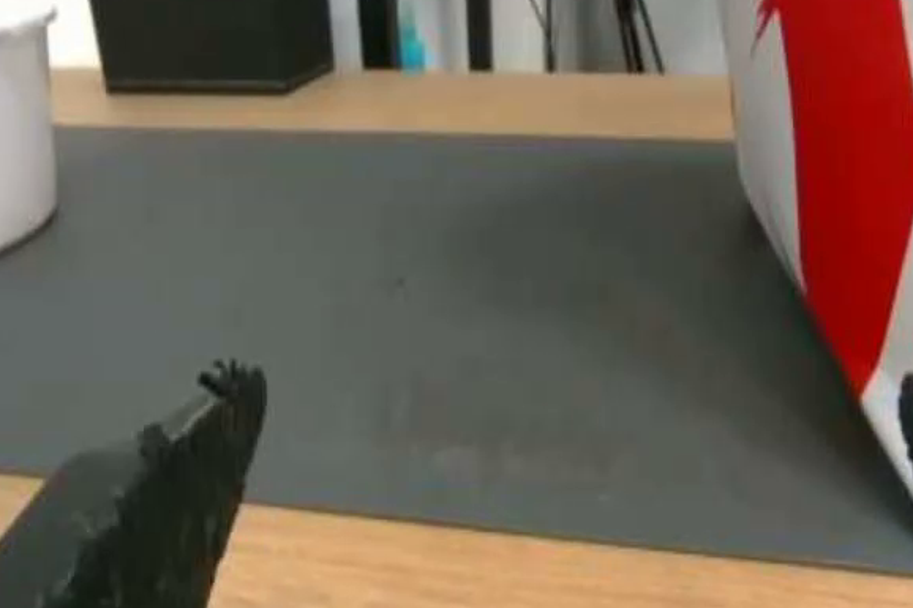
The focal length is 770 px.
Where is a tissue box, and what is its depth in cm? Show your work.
Pixel: (193, 24)
Edge pixels: (95, 26), (328, 20)
Size in the image = sqrt((328 - 95)^2 + (26 - 20)^2) = 233 px
Real size: about 23.2 cm
Depth = focal length * real size / size in the image = 770 * 23.2 / 233 = 76.7 cm
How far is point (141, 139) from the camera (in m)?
0.64
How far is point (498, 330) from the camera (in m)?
0.37
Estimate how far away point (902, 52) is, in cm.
21.8
